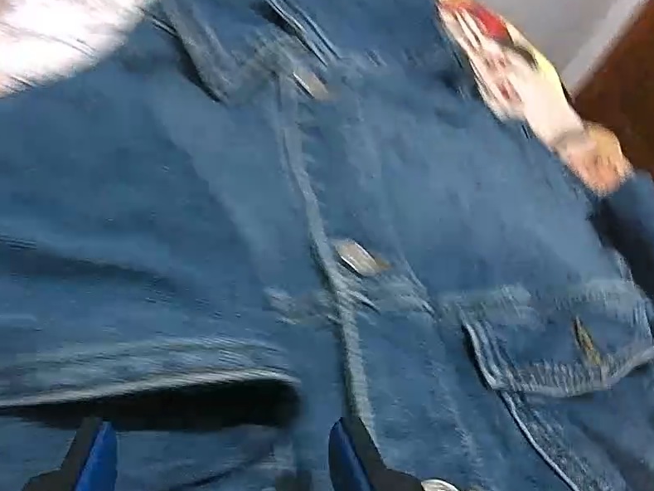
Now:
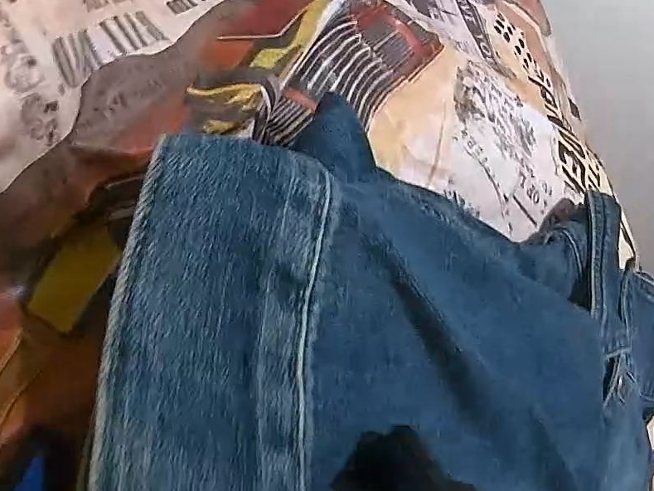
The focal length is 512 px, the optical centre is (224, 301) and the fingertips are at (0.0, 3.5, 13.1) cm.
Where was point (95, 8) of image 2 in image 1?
out of view
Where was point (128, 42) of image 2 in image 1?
out of view
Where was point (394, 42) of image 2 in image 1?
out of view
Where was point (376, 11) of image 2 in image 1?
out of view
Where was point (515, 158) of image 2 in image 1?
[82, 3]
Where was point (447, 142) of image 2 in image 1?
out of view
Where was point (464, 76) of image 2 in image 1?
out of view
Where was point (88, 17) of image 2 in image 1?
out of view
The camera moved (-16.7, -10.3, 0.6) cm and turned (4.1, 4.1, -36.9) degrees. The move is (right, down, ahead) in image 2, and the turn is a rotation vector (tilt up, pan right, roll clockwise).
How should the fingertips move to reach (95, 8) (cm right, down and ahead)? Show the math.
Same point in image 1: out of view, so can't triangulate
Depth ≈ 14.1 cm
Right of the camera ≈ -4.1 cm
Down from the camera ≈ -9.4 cm
Offset = (right, down, depth) - fingertips = (-4.1, -9.4, 14.1) - (0.0, 3.5, 13.1) = (-4.1, -12.9, 1.0) cm
Between the fingers? no
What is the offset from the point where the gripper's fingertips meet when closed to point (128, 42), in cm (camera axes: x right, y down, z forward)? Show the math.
Same point in image 1: out of view, so can't triangulate
Depth ≈ 15.3 cm
Right of the camera ≈ -3.2 cm
Down from the camera ≈ -8.6 cm
Offset = (right, down, depth) - fingertips = (-3.2, -8.6, 15.3) - (0.0, 3.5, 13.1) = (-3.2, -12.1, 2.2) cm
Between the fingers? no
